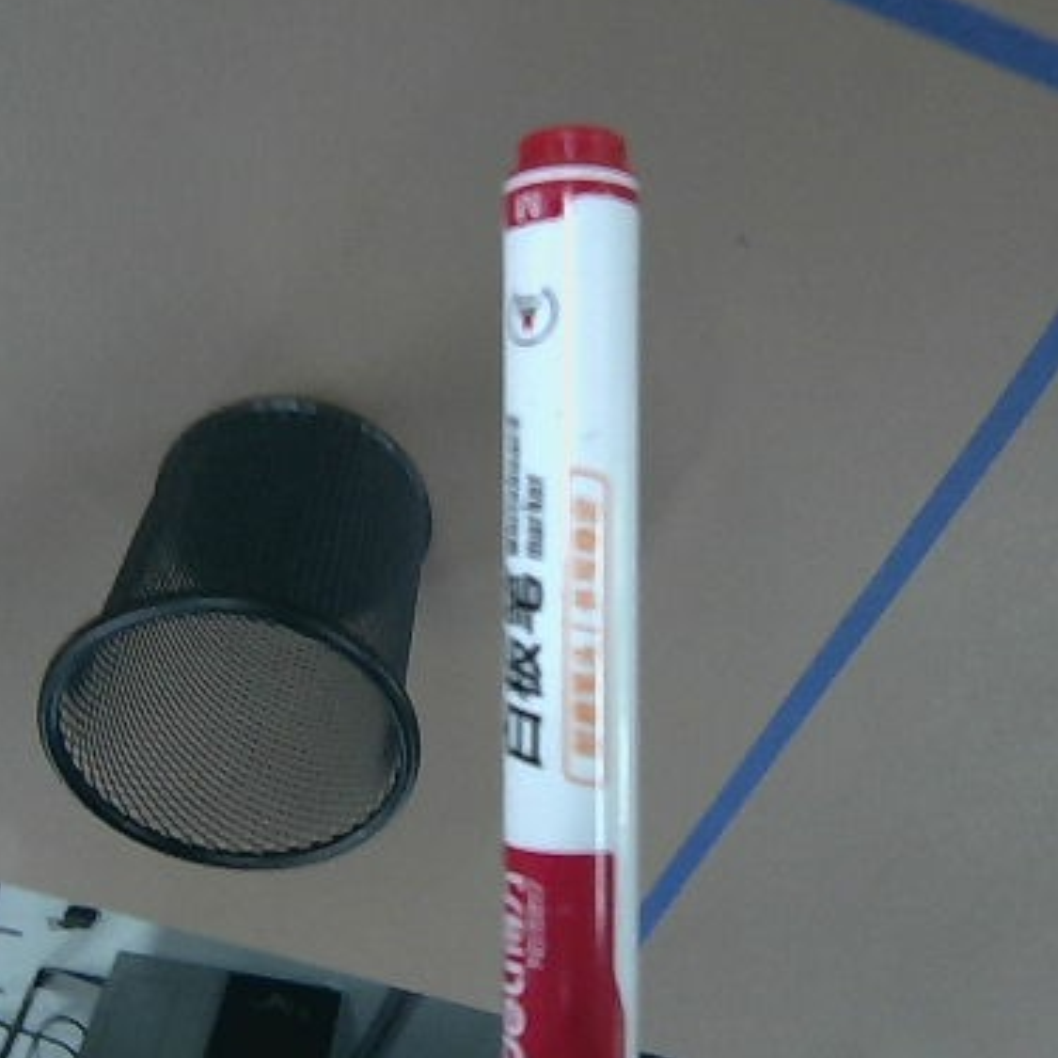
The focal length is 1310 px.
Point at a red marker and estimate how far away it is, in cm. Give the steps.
Location: (571, 193)
Edges: (506, 661), (636, 661)
Size in pixels = 636 - 506 = 130 px
Actual size ~ 1.3 cm
Distance from the camera = focal length * actual size / size in pixels = 1310 * 1.3 / 130 = 13.1 cm
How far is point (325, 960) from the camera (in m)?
0.528
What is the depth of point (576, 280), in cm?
12.8
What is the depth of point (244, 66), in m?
0.320
